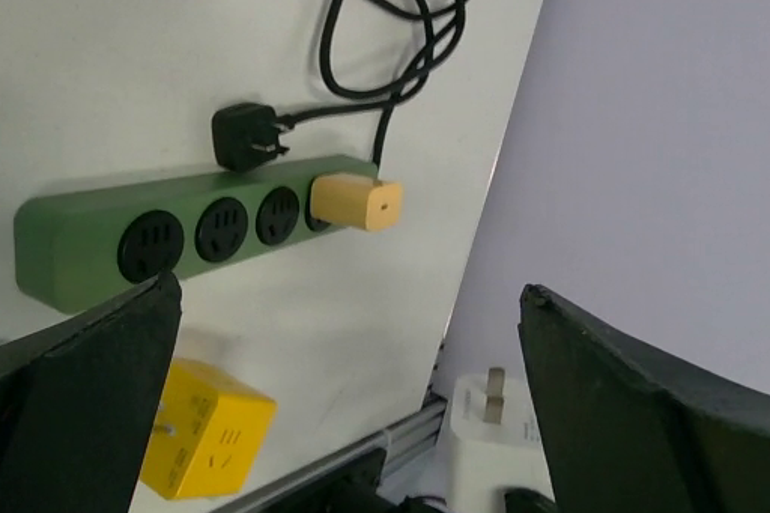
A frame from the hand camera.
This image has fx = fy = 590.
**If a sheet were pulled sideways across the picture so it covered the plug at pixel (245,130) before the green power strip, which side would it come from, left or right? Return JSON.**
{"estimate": "right"}

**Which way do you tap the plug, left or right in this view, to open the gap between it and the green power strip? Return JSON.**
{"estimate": "right"}

